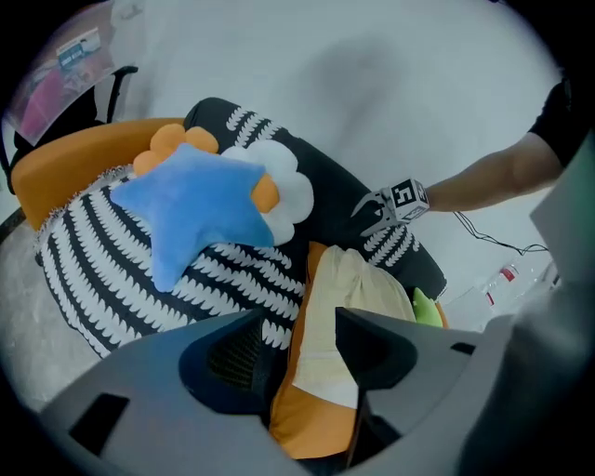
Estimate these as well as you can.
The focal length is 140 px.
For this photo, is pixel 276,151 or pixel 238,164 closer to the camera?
pixel 238,164

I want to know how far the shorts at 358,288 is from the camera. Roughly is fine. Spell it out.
twenty-nine centimetres

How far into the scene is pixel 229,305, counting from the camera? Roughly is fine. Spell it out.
twenty-two centimetres

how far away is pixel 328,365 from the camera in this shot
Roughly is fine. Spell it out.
seventeen centimetres

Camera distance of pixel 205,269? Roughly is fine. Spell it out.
twenty-five centimetres

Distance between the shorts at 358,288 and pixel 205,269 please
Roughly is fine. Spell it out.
thirty-three centimetres

